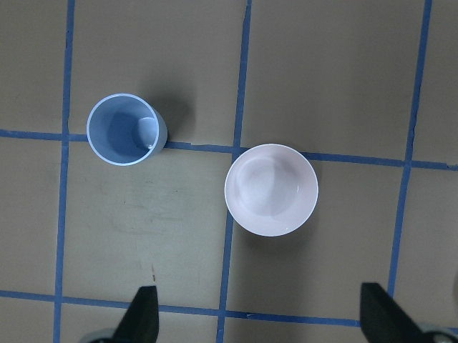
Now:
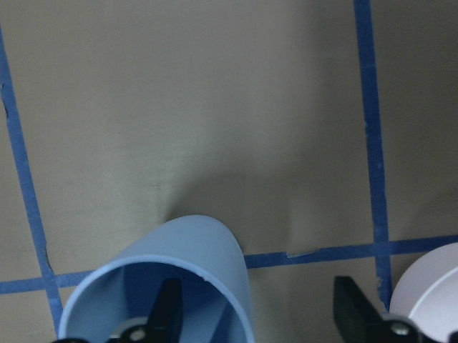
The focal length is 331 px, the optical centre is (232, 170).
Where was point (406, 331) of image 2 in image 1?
on the gripper
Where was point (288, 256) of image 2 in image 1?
[191, 145]
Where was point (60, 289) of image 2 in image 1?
[70, 142]
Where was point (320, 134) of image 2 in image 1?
[216, 88]
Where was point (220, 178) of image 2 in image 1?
[166, 99]
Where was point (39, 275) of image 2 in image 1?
[60, 132]
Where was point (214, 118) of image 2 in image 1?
[169, 70]
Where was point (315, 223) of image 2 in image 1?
[207, 131]
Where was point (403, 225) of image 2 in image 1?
[247, 140]
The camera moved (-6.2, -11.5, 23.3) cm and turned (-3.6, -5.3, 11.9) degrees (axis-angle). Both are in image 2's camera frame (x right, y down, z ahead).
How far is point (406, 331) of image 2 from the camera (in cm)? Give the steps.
In image 1: it moves with the camera, so can't triangulate
Depth by eye ≈ 10.4 cm
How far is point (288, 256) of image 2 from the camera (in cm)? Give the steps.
In image 1: (191, 145)
Lens distortion: small
With the camera's turn undone = (191, 145) rotated by (3.6, 5.3, -11.9) degrees = (215, 130)
Parallax in y = 130 − 256 = -126 px
Pixels from centre = 130 − 170 = -40 px
Depth = (focal length × move down − pixels from centre × move ahead) ÷ parallax = (331 × (-11.5) − (-40) × 23.3) ÷ (-126) = (-3806.5 − (-932)) ÷ (-126) = -2874.5 ÷ (-126) = 22.8 cm
